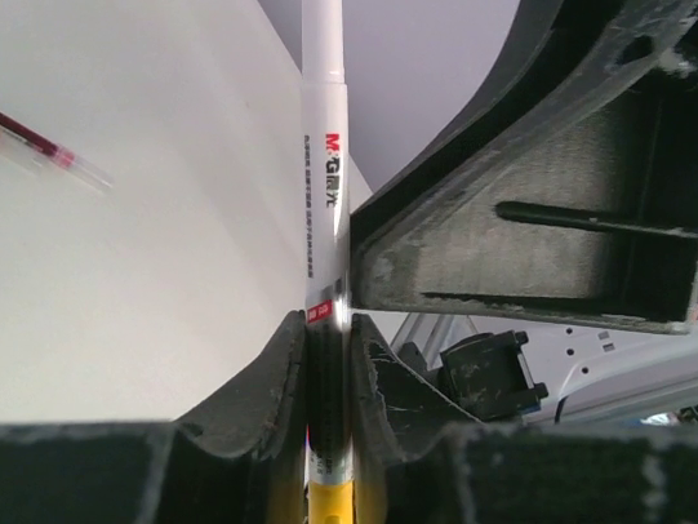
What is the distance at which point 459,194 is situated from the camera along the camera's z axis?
0.386 ft

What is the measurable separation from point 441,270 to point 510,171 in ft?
0.087

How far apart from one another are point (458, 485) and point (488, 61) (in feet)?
2.452

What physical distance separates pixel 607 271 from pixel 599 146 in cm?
3.0

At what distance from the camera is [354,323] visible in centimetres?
13.2

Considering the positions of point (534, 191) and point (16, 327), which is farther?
point (16, 327)

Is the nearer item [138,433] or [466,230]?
[138,433]

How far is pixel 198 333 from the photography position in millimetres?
402

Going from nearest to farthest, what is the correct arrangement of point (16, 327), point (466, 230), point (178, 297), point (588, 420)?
point (466, 230) → point (16, 327) → point (178, 297) → point (588, 420)

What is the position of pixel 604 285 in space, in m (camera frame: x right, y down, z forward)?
(0.062, 0.006, 0.136)

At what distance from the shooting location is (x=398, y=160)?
794mm

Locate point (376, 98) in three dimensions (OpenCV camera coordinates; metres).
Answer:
(0.037, -0.228, 0.774)

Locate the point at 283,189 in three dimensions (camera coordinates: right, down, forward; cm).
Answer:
(-7.0, -7.7, 58.2)

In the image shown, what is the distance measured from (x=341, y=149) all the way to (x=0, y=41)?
0.364m

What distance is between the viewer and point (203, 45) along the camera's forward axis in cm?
57.2

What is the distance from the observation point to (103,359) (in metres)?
0.331

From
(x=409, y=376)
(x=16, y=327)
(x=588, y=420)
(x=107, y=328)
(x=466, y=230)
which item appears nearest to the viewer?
(x=409, y=376)

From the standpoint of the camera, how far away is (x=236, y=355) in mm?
423

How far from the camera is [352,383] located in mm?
122

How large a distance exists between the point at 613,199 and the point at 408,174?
0.049m

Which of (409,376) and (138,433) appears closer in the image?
(138,433)

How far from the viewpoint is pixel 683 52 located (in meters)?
0.125

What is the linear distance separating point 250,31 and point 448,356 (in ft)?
1.501
